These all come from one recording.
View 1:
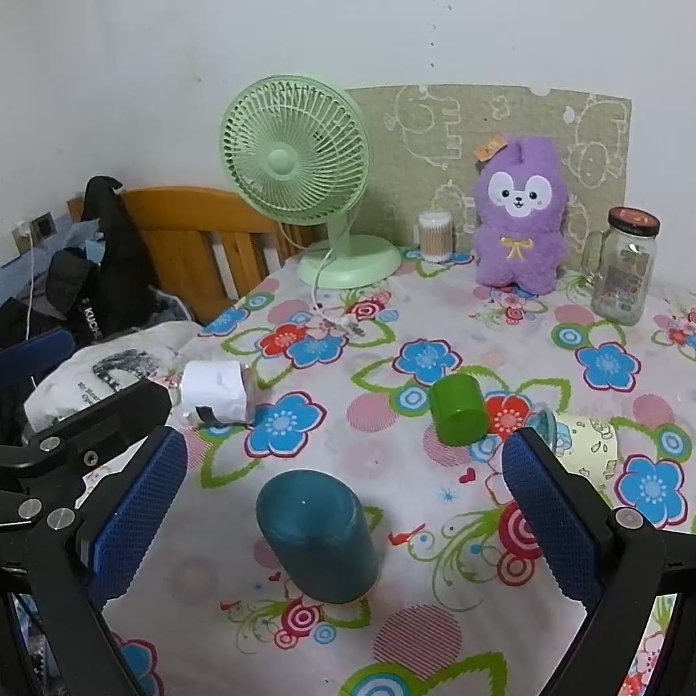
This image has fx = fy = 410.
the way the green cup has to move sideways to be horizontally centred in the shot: left.
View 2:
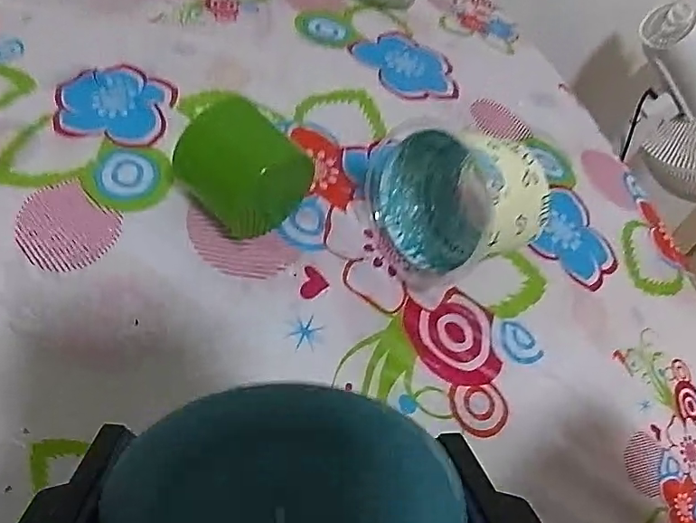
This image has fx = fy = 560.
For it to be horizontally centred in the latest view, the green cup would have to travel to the right.
